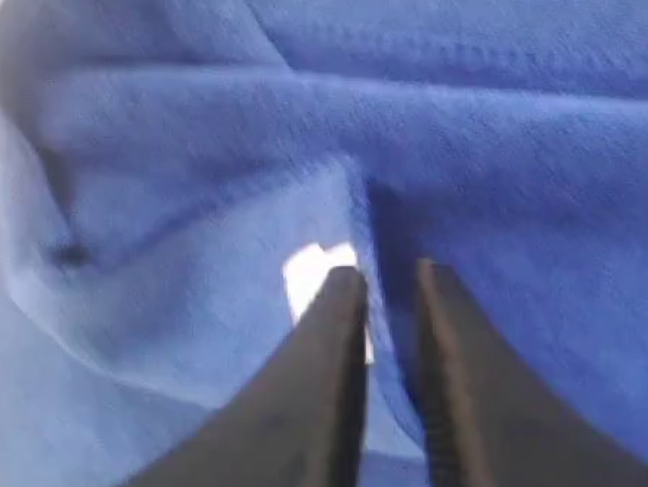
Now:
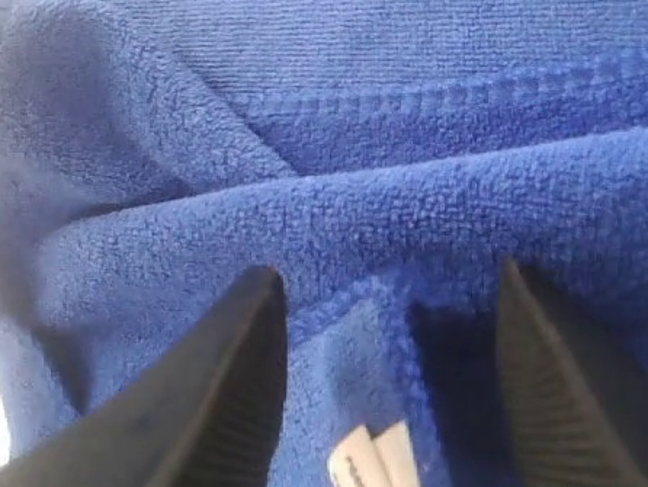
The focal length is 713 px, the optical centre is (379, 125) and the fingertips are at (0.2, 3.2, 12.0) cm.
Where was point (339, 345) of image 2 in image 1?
[308, 194]
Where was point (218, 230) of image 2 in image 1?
[231, 98]
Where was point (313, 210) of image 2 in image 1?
[310, 102]
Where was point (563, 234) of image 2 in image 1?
[479, 151]
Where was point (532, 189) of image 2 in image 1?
[468, 119]
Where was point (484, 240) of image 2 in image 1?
[427, 144]
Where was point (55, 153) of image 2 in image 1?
[98, 7]
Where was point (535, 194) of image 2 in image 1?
[469, 122]
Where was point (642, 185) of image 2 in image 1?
[536, 130]
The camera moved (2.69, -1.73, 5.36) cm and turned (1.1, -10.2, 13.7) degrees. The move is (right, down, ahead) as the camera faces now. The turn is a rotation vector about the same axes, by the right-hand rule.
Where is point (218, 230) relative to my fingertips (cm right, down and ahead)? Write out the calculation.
In image 1: (231, 98)
Lens distortion: small
Corrected for the turn = (231, 98) rotated by (-1.1, 10.2, -13.7) degrees = (358, 132)
Disparity in x = 358 - 218 = 140 px
Pixels from centre = 358 - 379 = -21 px
Depth = (focal length * move right - pixels from centre * move ahead) / disparity = (713 * 2.69 - (-21) * 5.36) / 140 = (1917.97 - (-112.56)) / 140 = 2030.53 / 140 = 14.5 cm
Right of the camera = (x - centre x) * depth / focal length = (218 - 379) * 14.5 / 713 = -3.3 cm
Down from the camera = (y - centre y) * depth / focal length = (230 - 125) * 14.5 / 713 = 2.1 cm
Offset = (right, down, depth) - fingertips = (-3.3, 2.1, 14.5) - (0.2, 3.2, 12.0) = (-3.5, -1.1, 2.5) cm
Between the fingers? no
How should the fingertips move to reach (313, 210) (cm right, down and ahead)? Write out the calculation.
In image 1: (310, 102)
Lens distortion: small
Corrected for the turn = (310, 102) rotated by (-1.1, 10.2, -13.7) degrees = (434, 117)
Disparity in x = 434 - 313 = 121 px
Pixels from centre = 434 - 379 = 55 px
Depth = (focal length * move right - pixels from centre * move ahead) / disparity = (713 * 2.69 - 55 * 5.36) / 121 = (1917.97 - 294.8) / 121 = 1623.17 / 121 = 13.4 cm
Right of the camera = (x - centre x) * depth / focal length = (313 - 379) * 13.4 / 713 = -1.2 cm
Down from the camera = (y - centre y) * depth / focal length = (210 - 125) * 13.4 / 713 = 1.6 cm
Offset = (right, down, depth) - fingertips = (-1.2, 1.6, 13.4) - (0.2, 3.2, 12.0) = (-1.4, -1.6, 1.4) cm
Between the fingers? no
